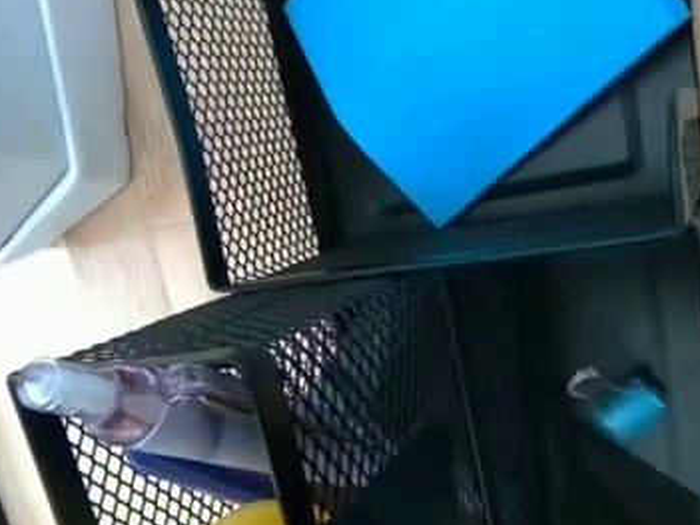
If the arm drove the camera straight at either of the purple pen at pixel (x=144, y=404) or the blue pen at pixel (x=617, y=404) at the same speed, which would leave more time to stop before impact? the blue pen
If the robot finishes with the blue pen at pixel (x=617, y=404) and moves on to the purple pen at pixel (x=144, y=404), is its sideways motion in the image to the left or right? left
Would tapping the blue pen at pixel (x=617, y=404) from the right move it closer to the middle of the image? yes
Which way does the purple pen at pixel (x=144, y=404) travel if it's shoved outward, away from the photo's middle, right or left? left
